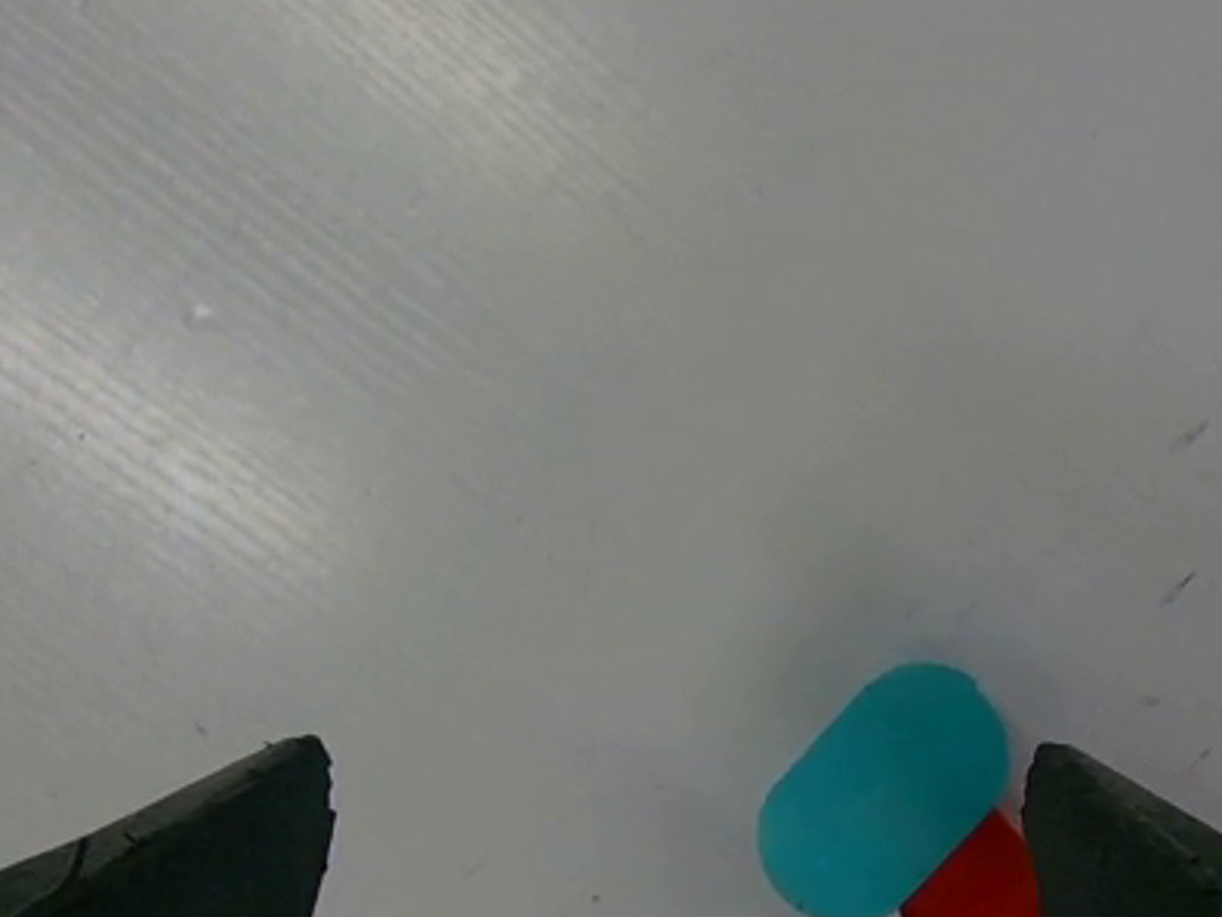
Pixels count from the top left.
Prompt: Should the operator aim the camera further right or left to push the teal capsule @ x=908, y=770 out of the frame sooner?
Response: left

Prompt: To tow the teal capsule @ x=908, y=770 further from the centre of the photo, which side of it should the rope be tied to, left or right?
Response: right

